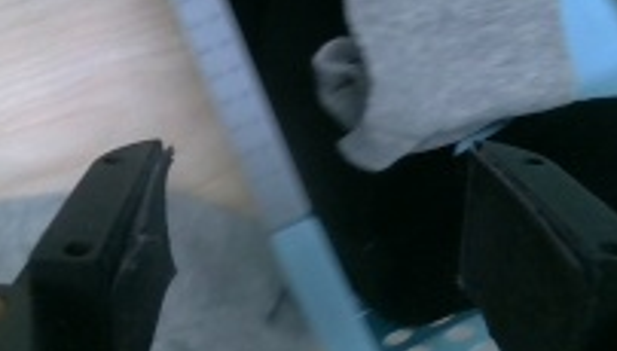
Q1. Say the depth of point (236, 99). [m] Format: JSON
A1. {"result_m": 0.144}

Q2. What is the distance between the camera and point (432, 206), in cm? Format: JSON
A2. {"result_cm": 23.0}

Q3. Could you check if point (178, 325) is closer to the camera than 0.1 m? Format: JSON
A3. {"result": false}

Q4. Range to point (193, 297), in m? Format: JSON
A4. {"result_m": 0.219}

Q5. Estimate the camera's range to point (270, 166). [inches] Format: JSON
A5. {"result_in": 5.7}

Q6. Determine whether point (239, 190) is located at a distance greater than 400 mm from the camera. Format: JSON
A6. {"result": false}

